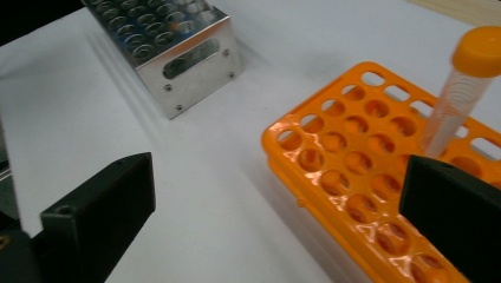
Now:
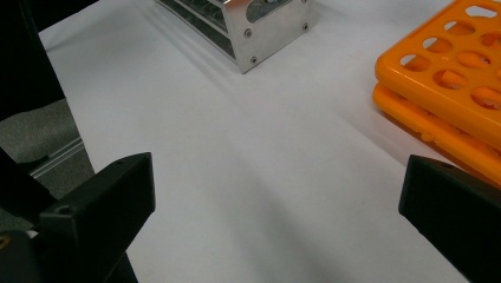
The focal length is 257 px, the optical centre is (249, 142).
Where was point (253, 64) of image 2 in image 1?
[179, 111]
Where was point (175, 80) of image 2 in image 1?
[109, 121]
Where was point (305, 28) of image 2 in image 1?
[231, 76]
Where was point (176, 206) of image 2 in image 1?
hidden
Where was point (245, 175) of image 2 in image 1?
[153, 225]
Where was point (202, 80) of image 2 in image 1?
[133, 123]
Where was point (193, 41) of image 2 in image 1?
[131, 79]
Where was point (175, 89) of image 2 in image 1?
[107, 130]
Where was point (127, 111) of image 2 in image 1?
[60, 151]
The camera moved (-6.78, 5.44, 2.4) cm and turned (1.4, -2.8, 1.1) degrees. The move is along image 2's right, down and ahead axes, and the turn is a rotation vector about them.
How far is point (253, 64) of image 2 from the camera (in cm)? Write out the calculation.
Same point in image 1: (179, 111)
Lens distortion: small
Corrected for the turn = (179, 111) rotated by (-1.4, 2.8, -1.1) degrees = (192, 119)
Parallax in x = 192 - 253 = -61 px
Pixels from centre = 192 - 249 = -57 px
Depth = (focal length · move right - pixels from centre · move ahead) / parallax = (257 · (-6.78) - (-57) · 2.4) / (-61) = (-1742.46 - (-136.8)) / (-61) = -1605.66 / (-61) = 26.3 cm
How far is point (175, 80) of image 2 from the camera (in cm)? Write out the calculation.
Same point in image 1: (109, 121)
Lens distortion: small
Corrected for the turn = (109, 121) rotated by (-1.4, 2.8, -1.1) degrees = (125, 130)
Parallax in x = 125 - 175 = -50 px
Pixels from centre = 125 - 249 = -124 px
Depth = (focal length · move right - pixels from centre · move ahead) / parallax = (257 · (-6.78) - (-124) · 2.4) / (-50) = (-1742.46 - (-297.6)) / (-50) = -1444.86 / (-50) = 28.9 cm
